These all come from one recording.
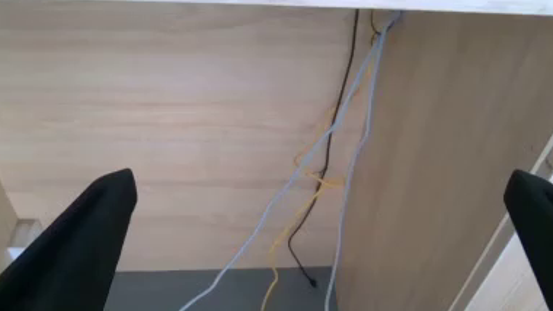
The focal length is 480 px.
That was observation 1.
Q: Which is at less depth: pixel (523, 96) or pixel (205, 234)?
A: Pixel (523, 96)
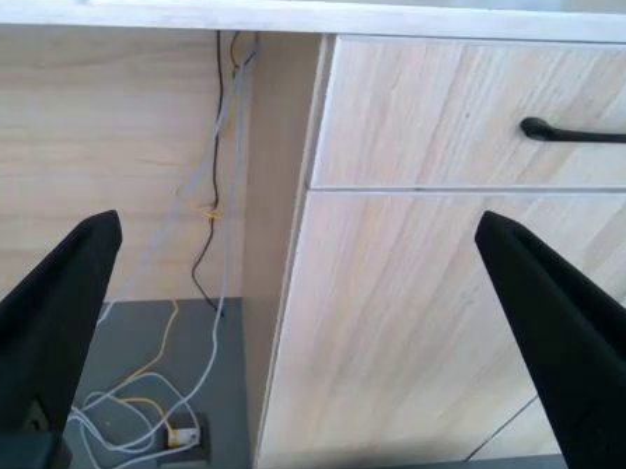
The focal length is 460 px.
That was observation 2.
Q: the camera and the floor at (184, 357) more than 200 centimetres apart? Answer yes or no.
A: No
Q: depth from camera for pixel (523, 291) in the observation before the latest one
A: 48.5 centimetres
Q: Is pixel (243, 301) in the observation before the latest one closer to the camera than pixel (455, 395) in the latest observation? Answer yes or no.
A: No
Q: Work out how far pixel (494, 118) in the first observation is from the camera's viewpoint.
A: 46.5 centimetres
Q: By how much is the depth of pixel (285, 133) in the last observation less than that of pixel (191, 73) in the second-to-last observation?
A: 37.3 centimetres
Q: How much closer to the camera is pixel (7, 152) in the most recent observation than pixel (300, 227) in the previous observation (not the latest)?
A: 28.5 centimetres
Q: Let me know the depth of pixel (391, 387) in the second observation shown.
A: 66.6 centimetres
